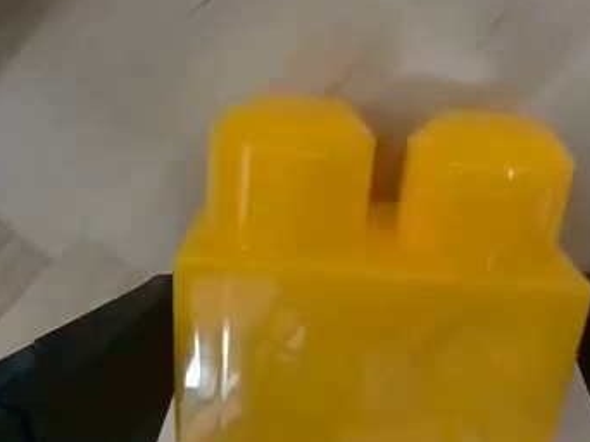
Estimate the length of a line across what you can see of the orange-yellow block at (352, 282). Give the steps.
Real span ≈ 6.3 cm
Opposite edges: (175, 269), (589, 301)
Apparent span = √((589 - 175)² + (301 - 269)²) = 415 px
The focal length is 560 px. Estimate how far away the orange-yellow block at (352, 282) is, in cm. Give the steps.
Distance from the camera = focal length × real span / apparent span = 560 × 6.3 / 415 = 8.5 cm
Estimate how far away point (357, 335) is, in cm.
8.6
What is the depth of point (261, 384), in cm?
8.9
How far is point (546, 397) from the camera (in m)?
0.089
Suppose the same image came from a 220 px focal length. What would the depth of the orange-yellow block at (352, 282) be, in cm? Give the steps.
Distance from the camera = focal length × real span / apparent span = 220 × 6.3 / 415 = 3.3 cm
